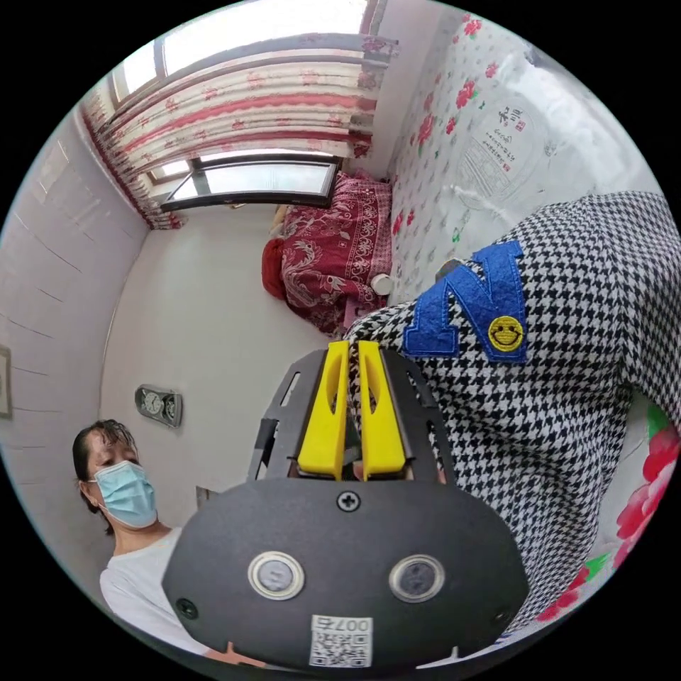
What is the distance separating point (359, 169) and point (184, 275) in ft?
5.99

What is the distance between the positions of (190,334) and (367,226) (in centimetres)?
162.8

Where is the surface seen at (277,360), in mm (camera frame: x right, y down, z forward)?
(-492, 84, 1484)

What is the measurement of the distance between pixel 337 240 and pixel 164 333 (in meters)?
1.68

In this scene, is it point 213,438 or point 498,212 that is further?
point 213,438

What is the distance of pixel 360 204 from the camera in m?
1.22

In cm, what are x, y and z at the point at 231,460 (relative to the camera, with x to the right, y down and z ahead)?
(-88.1, 88.4, 130.8)

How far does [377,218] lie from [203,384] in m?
1.81

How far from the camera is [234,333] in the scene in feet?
4.78

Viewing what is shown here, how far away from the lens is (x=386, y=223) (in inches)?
46.67

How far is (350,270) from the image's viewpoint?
1.14m

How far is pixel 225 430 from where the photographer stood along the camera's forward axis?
1342 millimetres

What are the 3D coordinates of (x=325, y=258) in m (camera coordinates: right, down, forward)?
(-0.102, -0.557, 1.157)

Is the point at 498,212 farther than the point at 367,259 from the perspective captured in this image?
No

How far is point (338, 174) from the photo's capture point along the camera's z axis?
1.30 m

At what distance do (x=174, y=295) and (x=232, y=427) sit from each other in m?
1.31

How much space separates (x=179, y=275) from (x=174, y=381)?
0.99 metres

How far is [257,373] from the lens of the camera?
1444mm

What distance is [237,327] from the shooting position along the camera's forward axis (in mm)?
1466

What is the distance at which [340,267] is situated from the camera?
113.9cm
